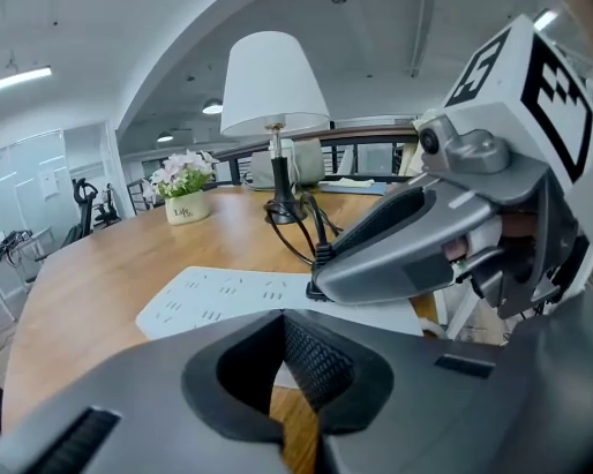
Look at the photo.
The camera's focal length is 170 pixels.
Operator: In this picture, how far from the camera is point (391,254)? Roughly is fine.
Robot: approximately 3 inches
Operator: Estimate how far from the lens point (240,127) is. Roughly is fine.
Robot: approximately 11 inches
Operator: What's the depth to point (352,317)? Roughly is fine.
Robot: approximately 5 inches
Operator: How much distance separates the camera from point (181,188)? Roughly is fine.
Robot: approximately 15 inches
